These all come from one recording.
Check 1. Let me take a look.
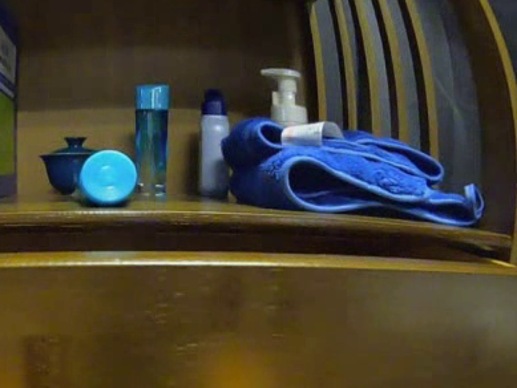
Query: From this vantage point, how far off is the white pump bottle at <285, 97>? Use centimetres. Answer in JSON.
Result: {"estimate_cm": 51.0}
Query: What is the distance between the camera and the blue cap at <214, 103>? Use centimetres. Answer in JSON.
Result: {"estimate_cm": 47.8}
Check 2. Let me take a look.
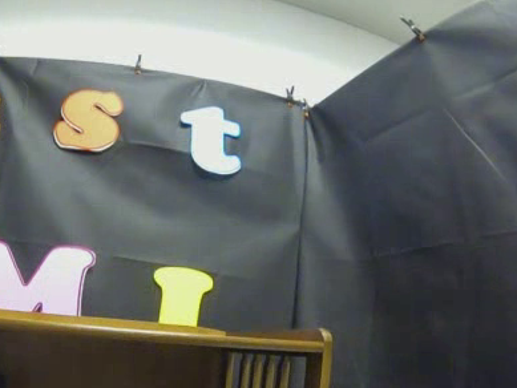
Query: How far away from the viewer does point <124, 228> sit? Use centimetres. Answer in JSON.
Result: {"estimate_cm": 114.7}
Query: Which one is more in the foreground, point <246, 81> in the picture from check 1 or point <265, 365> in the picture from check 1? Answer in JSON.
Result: {"estimate": "point <265, 365> in the picture from check 1"}
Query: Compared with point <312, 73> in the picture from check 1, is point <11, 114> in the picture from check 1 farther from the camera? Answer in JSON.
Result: {"estimate": false}
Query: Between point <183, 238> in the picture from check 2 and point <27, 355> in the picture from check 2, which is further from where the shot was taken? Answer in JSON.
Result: {"estimate": "point <183, 238> in the picture from check 2"}
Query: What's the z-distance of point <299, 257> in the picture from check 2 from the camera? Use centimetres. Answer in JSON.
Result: {"estimate_cm": 133.2}
